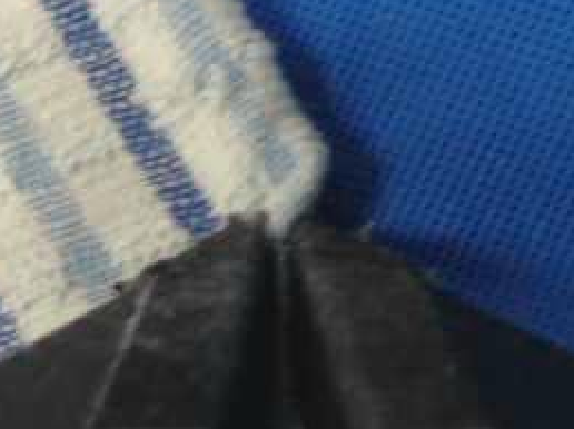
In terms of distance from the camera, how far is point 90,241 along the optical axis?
0.535 feet

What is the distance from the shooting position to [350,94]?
6.48 inches

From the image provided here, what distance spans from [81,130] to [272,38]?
24 mm

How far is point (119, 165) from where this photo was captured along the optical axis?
0.163m

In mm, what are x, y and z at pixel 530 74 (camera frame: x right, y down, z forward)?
(27, -16, 162)

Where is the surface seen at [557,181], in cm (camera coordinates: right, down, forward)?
(3.0, -0.4, 16.2)

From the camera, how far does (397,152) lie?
0.164 m

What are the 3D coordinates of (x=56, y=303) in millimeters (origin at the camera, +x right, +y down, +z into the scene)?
(-22, 8, 137)

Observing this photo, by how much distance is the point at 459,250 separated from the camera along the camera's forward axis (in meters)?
0.163

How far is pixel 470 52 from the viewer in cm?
16.3

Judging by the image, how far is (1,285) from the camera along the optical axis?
0.164m

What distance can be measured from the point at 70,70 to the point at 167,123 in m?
0.013

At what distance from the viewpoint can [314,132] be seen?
16.1cm

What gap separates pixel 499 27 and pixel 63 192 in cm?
5.3

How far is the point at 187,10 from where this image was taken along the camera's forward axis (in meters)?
0.163

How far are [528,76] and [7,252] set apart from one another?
6.2 cm

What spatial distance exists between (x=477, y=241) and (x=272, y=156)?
0.025 meters
